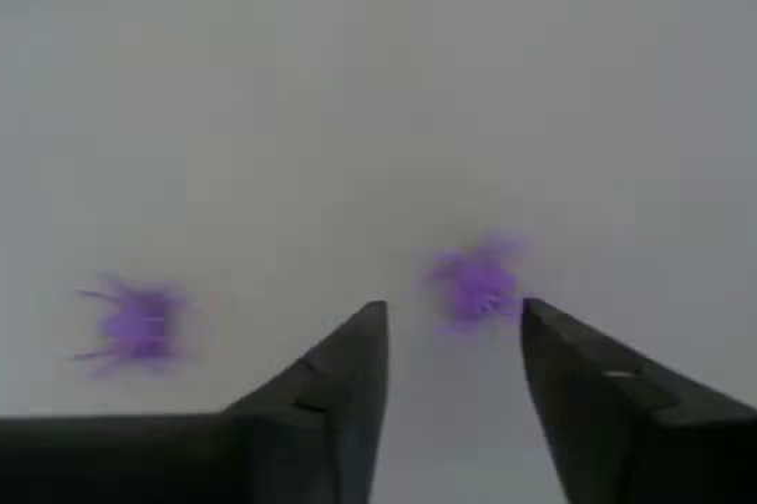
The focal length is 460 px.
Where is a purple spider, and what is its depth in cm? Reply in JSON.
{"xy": [138, 328], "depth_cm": 13.7}
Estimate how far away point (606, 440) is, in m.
0.068
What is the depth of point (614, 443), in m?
0.066
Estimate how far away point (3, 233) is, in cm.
13.8
